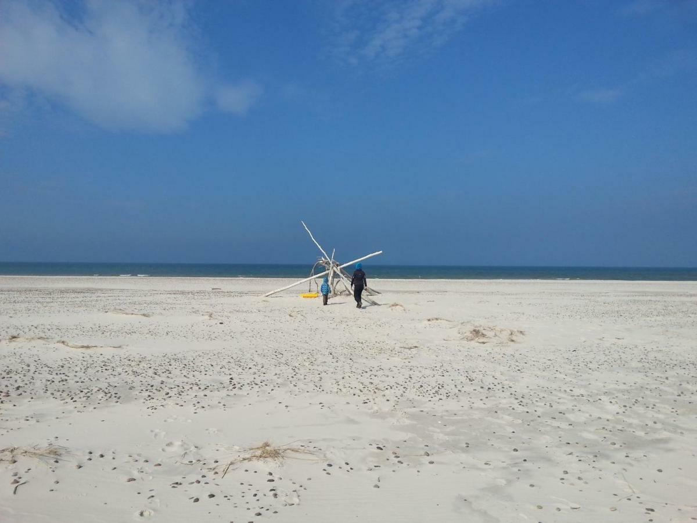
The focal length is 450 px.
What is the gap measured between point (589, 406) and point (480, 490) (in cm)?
344

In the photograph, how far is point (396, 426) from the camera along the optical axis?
588 cm

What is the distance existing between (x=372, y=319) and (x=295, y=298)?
8.01 meters

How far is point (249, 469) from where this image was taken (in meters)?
4.54

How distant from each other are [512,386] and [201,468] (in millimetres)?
5387

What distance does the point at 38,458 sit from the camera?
4.51 metres

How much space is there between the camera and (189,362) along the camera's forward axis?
9086 millimetres

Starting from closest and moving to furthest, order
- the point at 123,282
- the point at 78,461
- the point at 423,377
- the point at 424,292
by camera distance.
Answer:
the point at 78,461, the point at 423,377, the point at 424,292, the point at 123,282

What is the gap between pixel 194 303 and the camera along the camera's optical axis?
69.6 feet

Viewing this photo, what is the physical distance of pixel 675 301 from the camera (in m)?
24.1

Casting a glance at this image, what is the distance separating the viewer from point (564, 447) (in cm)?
526

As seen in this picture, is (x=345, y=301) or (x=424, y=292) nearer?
(x=345, y=301)

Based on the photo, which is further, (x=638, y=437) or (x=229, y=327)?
(x=229, y=327)

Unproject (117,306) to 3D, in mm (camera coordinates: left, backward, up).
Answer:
(9921, -19438, -1934)

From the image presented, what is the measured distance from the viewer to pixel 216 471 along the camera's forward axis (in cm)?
448

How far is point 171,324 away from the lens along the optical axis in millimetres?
14031

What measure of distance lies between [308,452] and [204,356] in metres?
5.32

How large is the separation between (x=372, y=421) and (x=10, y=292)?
29208 mm

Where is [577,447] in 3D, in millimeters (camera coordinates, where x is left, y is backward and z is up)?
(-2675, -5281, -2167)

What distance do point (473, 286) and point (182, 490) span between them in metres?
39.5

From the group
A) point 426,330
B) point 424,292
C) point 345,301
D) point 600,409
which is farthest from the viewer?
point 424,292

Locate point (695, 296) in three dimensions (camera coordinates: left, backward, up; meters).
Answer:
(-22.39, -29.19, -2.23)

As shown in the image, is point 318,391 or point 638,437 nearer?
point 638,437
